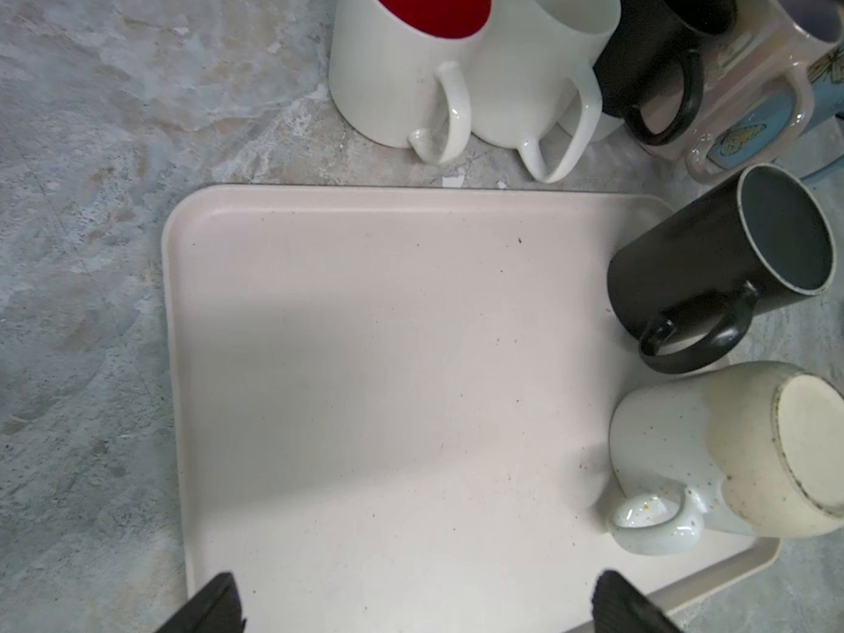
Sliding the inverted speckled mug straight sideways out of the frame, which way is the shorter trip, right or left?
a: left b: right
b
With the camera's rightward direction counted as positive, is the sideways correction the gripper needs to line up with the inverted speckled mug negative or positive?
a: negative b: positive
b
